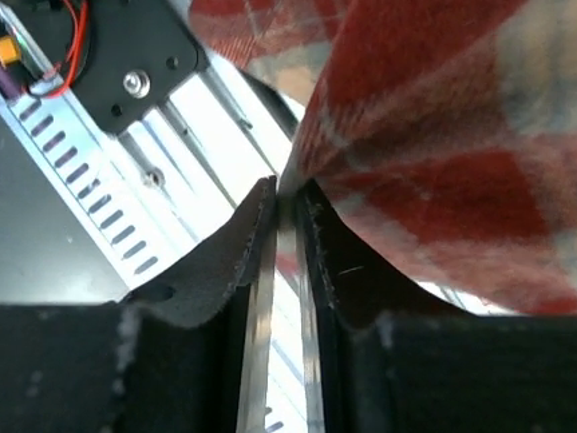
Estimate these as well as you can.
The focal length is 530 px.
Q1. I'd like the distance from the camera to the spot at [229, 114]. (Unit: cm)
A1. 27.7

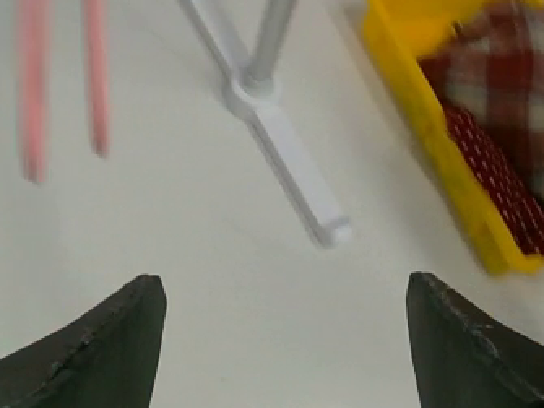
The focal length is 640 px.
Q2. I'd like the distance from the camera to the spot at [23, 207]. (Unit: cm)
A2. 55.3

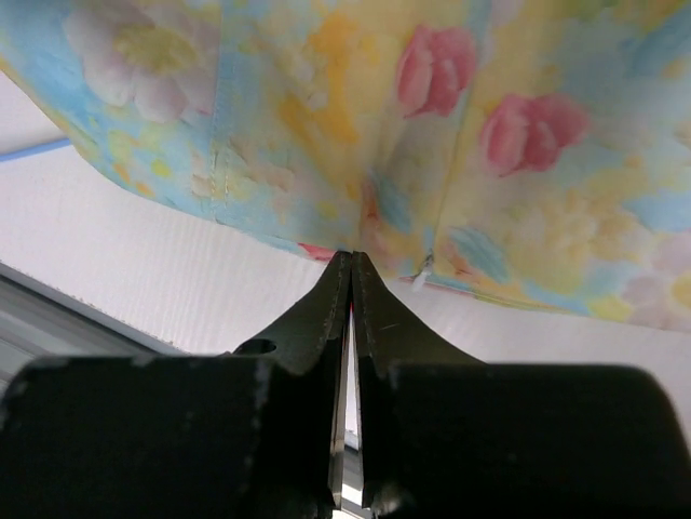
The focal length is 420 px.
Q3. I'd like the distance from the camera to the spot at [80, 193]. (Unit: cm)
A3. 21.4

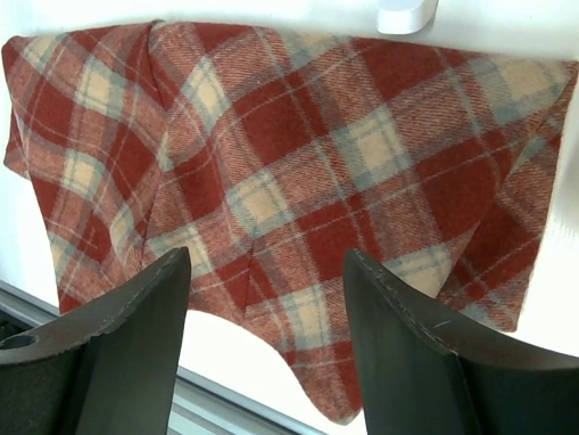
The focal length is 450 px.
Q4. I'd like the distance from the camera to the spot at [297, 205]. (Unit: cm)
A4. 30.1

